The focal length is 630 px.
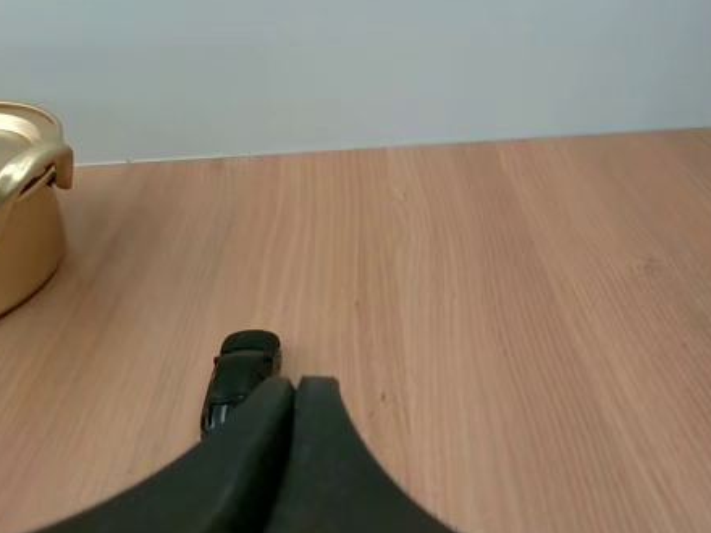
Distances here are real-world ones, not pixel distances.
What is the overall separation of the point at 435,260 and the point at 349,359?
89 millimetres

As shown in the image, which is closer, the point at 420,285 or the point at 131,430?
the point at 131,430

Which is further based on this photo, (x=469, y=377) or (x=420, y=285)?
(x=420, y=285)

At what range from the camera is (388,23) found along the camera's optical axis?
0.425 m

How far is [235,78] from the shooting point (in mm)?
450

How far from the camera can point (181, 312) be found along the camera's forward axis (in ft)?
1.130

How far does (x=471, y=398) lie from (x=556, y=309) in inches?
2.99

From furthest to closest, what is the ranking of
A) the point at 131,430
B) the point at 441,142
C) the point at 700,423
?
the point at 441,142 > the point at 131,430 > the point at 700,423

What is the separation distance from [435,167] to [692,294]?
7.71 inches

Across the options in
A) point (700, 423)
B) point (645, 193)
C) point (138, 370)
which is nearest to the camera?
point (700, 423)

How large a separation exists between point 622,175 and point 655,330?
15.7 cm

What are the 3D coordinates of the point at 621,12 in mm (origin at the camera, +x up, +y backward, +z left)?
(177, -420, -185)

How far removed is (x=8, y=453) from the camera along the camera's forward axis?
0.911 feet

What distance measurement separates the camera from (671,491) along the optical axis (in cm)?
23.8

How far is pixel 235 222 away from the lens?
414 mm

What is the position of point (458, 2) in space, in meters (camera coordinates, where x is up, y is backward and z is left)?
(0.181, -0.417, -0.070)

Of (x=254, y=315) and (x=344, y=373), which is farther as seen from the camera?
(x=254, y=315)

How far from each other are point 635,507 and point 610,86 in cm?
32.5

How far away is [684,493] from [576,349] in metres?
0.080

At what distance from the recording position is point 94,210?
1.439 ft

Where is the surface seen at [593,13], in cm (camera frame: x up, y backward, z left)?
(17.6, -42.0, -16.5)

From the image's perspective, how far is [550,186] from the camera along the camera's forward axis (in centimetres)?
42.0

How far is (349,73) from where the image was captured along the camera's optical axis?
1.470ft
